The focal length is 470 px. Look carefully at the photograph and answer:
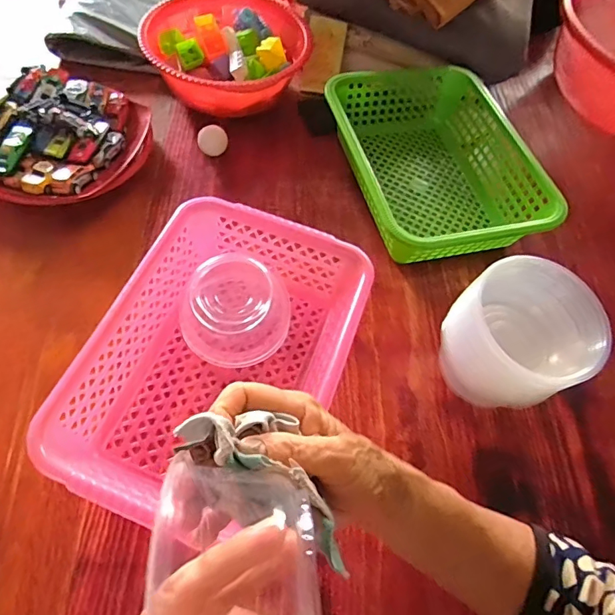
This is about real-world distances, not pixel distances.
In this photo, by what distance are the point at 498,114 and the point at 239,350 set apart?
1.476ft

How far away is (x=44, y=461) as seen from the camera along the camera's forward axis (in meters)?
0.348

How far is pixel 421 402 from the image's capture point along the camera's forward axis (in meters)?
0.492

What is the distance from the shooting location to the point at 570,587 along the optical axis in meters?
0.300

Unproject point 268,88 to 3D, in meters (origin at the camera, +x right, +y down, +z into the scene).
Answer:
(-0.055, -0.306, 0.643)

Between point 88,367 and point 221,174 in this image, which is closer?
point 88,367

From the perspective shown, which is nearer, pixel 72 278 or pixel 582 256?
pixel 72 278

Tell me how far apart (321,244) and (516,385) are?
8.86 inches

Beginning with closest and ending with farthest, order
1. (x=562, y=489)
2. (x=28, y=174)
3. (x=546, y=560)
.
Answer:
(x=546, y=560), (x=562, y=489), (x=28, y=174)

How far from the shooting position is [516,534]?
0.318 m

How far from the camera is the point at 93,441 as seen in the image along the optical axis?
419 millimetres

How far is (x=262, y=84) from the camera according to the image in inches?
25.12

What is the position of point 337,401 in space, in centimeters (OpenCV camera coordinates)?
(3.0, 9.6, 47.9)

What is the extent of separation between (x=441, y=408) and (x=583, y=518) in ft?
0.504

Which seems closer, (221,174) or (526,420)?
(526,420)

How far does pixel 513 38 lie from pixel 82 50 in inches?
25.07

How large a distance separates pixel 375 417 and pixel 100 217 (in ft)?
1.326

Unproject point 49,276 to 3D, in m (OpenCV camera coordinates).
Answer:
(-0.301, -0.036, 0.526)

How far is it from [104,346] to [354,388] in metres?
0.249

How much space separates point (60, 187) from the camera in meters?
0.521

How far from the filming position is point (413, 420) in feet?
1.573

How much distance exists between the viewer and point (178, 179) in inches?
23.86

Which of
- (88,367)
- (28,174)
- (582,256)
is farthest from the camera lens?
(582,256)
